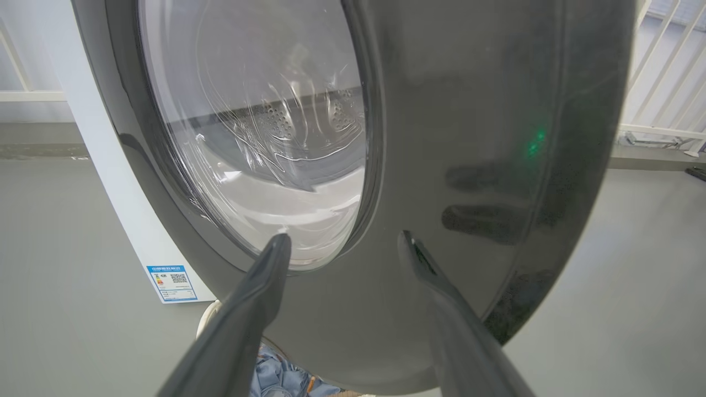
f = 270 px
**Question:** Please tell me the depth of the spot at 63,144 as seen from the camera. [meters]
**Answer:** 0.995 m.

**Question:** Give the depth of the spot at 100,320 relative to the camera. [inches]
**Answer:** 19.8 in.

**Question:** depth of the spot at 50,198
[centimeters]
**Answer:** 80.7 cm.

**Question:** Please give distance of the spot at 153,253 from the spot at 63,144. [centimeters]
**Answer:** 99.7 cm.

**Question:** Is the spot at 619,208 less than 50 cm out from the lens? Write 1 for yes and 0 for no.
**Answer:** 0

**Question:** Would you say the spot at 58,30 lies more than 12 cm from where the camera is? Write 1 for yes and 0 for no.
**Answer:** 1

